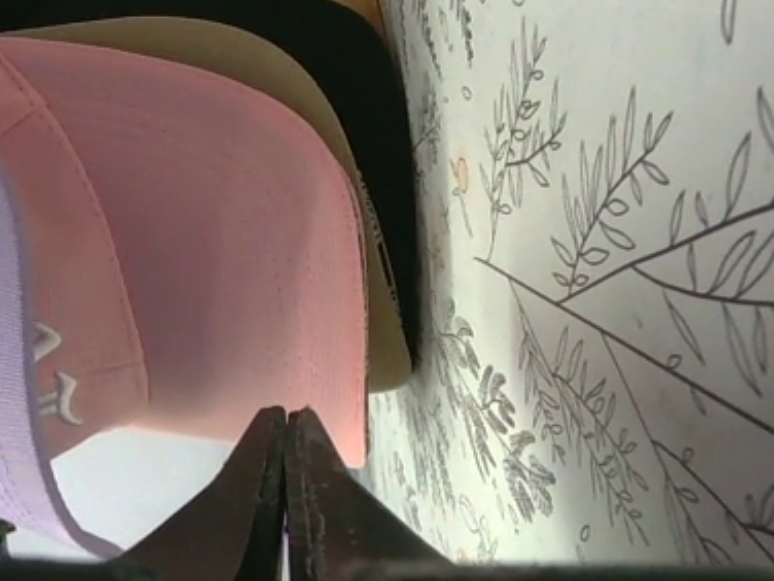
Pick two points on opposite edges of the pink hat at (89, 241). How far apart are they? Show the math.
Physical span ≈ 12.0 cm
Endpoints: (84, 438), (95, 47)
Apparent span = sqrt((95 - 84)^2 + (438 - 47)^2) = 391 px
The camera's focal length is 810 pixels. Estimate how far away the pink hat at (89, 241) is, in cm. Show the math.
Depth = focal length * physical span / apparent span = 810 * 12.0 / 391 = 24.9 cm
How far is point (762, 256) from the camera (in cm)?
7.1
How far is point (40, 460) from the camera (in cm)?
20.3
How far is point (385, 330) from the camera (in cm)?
25.0
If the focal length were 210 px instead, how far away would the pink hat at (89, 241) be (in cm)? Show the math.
Depth = focal length * physical span / apparent span = 210 * 12.0 / 391 = 6.4 cm
